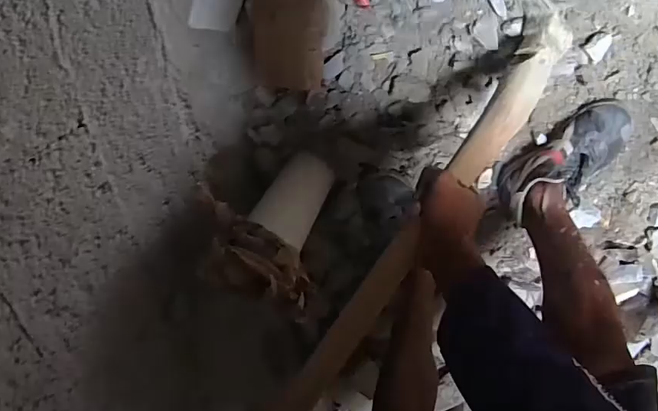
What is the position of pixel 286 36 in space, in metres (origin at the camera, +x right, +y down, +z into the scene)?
(-0.068, -0.268, 0.715)

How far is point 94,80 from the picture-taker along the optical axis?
48.9cm

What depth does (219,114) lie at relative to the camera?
2.569 ft

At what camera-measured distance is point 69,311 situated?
0.42 metres

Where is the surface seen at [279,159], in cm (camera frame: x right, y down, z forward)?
(-8.9, -8.3, 84.4)

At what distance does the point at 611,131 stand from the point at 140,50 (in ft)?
2.37

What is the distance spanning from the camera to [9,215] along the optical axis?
0.36 metres

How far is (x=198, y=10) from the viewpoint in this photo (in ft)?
2.19

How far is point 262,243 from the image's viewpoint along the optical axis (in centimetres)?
57.0

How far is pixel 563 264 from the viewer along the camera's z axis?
0.58 meters

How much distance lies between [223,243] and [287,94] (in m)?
0.35

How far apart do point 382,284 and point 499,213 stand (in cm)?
46.0

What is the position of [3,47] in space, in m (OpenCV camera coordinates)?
(-0.310, -0.143, 0.350)

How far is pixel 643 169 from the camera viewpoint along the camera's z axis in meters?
0.68

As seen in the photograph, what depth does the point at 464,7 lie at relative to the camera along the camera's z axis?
584 mm

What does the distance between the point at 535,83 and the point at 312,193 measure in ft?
1.20
